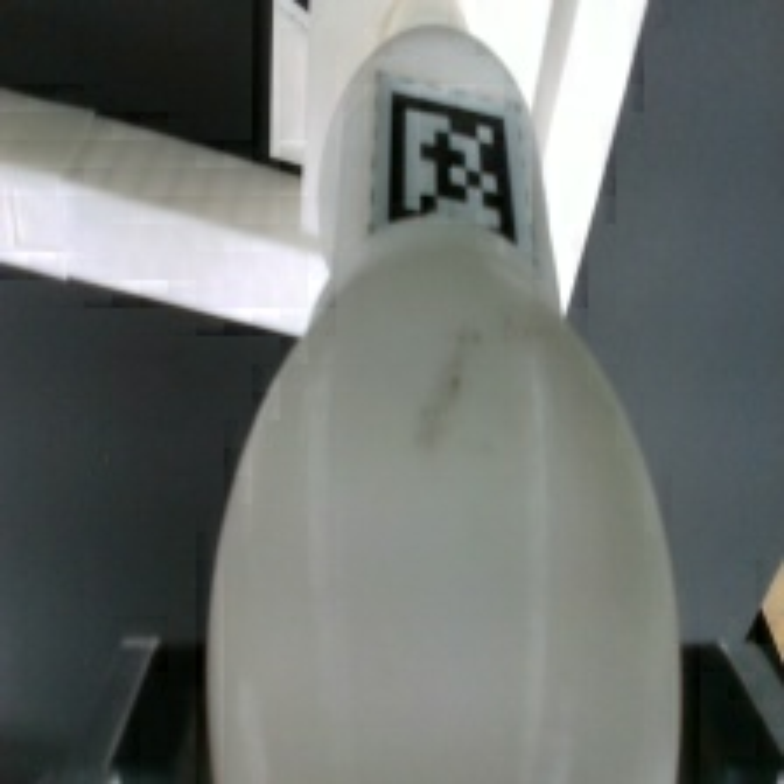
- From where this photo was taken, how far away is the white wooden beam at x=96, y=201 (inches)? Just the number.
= 7
